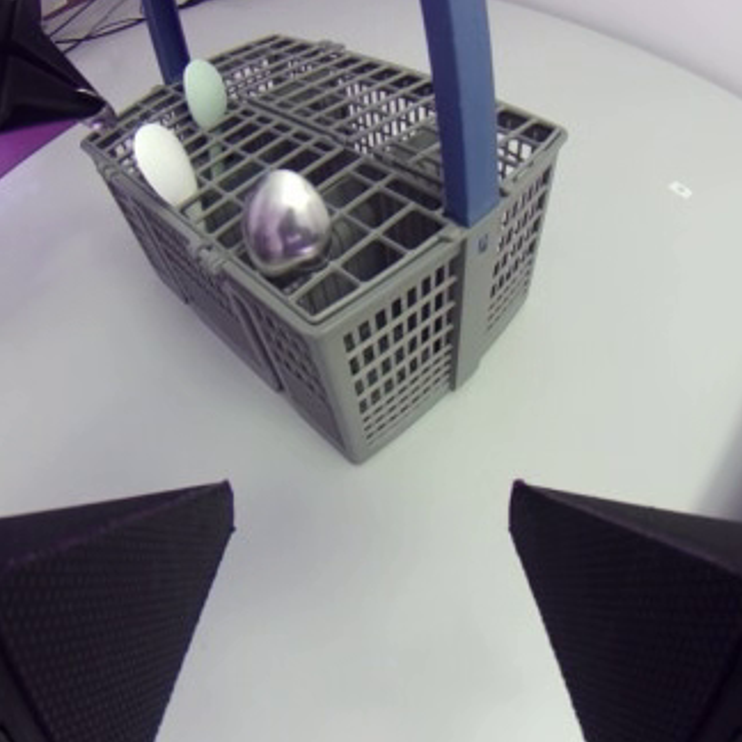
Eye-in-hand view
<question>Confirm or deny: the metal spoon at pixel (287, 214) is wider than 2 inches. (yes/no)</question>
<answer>No</answer>
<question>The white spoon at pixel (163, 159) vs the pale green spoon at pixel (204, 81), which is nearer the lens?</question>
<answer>The white spoon</answer>
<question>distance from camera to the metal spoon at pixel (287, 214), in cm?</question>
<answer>15.3 centimeters</answer>
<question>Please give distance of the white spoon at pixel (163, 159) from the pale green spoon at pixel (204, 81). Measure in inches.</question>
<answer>2.5 inches</answer>
